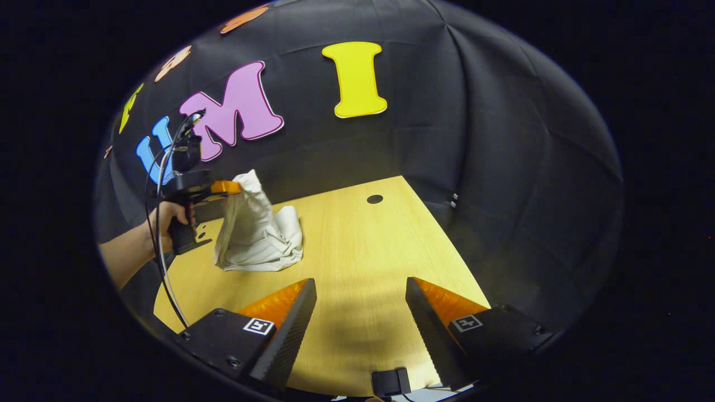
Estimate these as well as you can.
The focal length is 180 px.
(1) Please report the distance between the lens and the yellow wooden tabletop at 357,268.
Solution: Approx. 37.4 cm
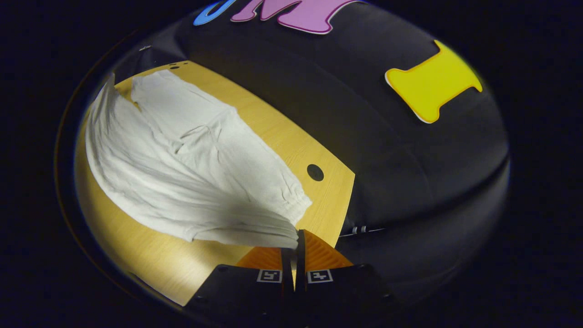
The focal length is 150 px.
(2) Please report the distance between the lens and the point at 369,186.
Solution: Approx. 45.1 cm
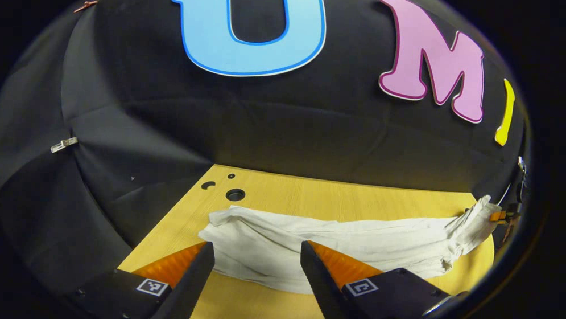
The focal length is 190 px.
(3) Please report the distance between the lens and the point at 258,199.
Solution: Approx. 49.1 cm
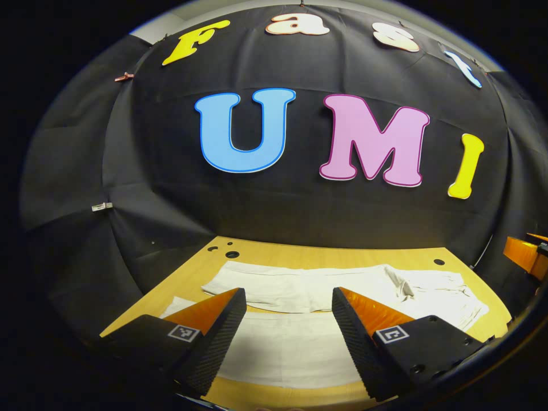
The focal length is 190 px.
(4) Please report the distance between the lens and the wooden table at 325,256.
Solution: Approx. 66.8 cm
